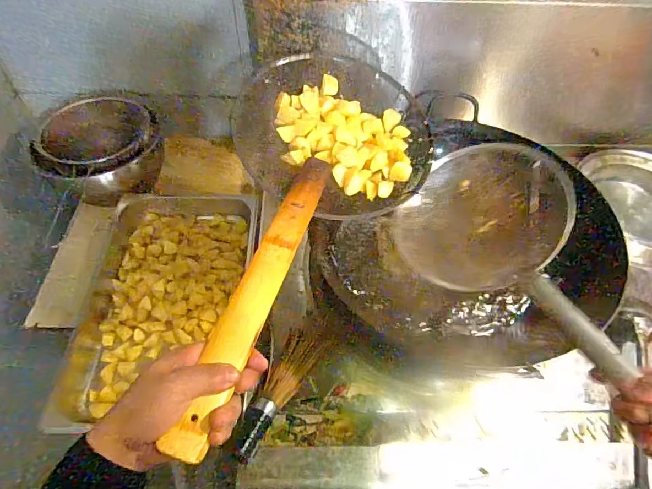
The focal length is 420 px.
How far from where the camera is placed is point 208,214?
3.465ft

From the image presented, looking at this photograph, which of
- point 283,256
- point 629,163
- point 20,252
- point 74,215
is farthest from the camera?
point 629,163

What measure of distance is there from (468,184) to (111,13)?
2.859 ft

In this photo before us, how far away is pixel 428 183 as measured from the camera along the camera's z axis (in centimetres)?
77.2

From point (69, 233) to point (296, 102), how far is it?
25.67 inches

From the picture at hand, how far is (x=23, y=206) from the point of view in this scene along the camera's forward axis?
881mm

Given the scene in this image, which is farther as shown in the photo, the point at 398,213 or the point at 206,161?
the point at 206,161

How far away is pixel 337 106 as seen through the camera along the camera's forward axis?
639mm

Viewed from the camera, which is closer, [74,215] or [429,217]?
[429,217]

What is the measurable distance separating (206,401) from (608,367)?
41.9 cm

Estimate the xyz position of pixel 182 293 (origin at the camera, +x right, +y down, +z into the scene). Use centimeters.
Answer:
(-30.0, 10.2, 86.9)

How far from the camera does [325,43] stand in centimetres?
87.9

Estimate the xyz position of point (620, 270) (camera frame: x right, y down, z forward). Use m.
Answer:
(0.484, 0.042, 0.683)

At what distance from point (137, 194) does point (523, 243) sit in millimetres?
902

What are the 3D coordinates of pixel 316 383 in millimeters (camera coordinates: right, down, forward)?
(-17, 258, 770)

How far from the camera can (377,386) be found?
0.773 metres

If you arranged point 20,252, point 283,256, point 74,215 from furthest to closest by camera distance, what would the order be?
point 74,215 > point 20,252 > point 283,256

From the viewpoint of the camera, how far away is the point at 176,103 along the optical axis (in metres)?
1.100

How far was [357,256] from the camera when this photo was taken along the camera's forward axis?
807 mm

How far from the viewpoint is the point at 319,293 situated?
0.793 m

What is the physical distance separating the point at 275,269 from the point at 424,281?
0.423 m

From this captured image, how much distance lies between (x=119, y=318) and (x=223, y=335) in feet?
1.850
